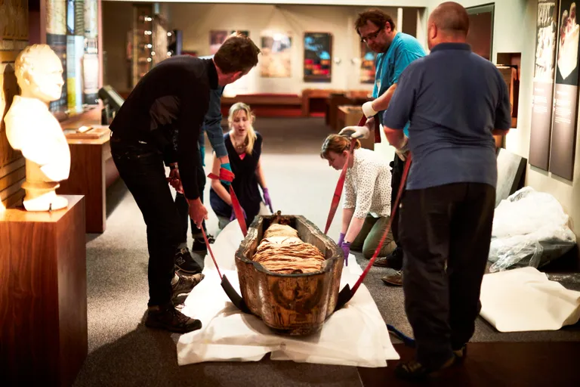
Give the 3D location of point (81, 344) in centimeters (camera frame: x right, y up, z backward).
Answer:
(-92, -67, -318)

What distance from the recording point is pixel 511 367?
3.21m

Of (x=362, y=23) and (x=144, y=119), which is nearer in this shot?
(x=144, y=119)

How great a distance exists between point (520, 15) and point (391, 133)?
10.7 feet

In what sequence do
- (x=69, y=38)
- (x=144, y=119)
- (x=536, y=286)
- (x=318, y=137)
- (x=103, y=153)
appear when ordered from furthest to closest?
(x=318, y=137)
(x=69, y=38)
(x=103, y=153)
(x=536, y=286)
(x=144, y=119)

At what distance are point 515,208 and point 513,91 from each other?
1156 mm

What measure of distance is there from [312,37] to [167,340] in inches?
626

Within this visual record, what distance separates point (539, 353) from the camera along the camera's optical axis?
11.1 feet

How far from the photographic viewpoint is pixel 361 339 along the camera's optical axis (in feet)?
11.1

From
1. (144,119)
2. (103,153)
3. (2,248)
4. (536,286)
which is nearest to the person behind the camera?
(2,248)

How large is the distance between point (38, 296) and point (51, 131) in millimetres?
666

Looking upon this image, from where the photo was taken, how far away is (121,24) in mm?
17828

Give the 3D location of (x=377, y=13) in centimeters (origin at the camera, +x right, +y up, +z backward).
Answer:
(51, 104, -414)

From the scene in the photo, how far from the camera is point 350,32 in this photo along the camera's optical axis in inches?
725

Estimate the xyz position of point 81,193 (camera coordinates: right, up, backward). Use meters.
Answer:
(-1.62, 0.00, -5.60)

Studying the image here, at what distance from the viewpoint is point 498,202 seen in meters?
5.79

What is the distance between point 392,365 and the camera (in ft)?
10.5

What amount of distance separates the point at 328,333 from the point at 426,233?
0.84m

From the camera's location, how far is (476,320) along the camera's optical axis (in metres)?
3.82

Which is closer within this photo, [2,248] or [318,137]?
[2,248]

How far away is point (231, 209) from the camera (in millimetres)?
5773

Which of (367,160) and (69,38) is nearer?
(367,160)

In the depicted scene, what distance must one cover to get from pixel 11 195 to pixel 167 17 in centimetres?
1565
